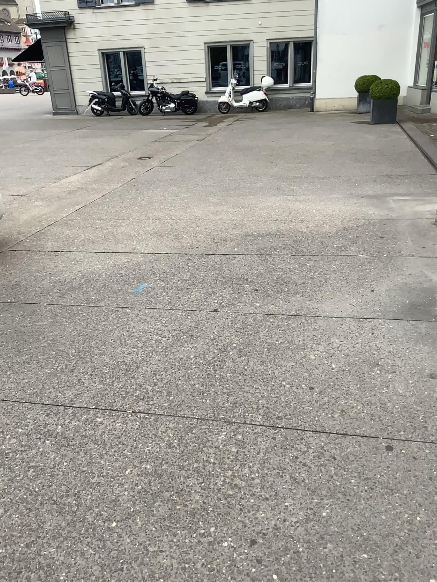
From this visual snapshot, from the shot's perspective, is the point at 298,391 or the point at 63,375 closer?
the point at 298,391

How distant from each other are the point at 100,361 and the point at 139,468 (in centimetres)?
94

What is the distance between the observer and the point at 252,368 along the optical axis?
270cm

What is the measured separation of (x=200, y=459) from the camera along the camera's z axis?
209cm

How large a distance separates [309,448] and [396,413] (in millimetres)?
471

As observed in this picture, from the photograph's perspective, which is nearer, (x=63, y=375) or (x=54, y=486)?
(x=54, y=486)

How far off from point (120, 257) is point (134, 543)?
3080mm

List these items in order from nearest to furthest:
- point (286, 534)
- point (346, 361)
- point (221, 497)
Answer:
point (286, 534)
point (221, 497)
point (346, 361)

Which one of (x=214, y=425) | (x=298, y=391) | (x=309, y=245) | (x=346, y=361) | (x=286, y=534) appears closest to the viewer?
(x=286, y=534)

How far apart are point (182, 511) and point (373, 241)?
326cm

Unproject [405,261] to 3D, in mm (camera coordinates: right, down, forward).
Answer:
(1528, -189, 3943)

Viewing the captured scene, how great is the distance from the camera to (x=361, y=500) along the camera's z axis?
1.84 meters

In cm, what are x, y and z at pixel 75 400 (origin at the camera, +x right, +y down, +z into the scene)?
(-75, 61, 254)

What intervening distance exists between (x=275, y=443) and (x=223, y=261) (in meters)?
2.29

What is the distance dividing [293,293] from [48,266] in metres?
2.31

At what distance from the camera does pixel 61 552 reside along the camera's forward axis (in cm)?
173

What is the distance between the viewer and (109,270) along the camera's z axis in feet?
13.9

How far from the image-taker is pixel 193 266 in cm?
419

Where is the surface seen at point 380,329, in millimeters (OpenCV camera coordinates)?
(1000, 277, 2979)

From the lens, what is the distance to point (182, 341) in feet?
9.93

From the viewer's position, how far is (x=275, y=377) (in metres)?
2.61

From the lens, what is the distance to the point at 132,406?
8.05 ft
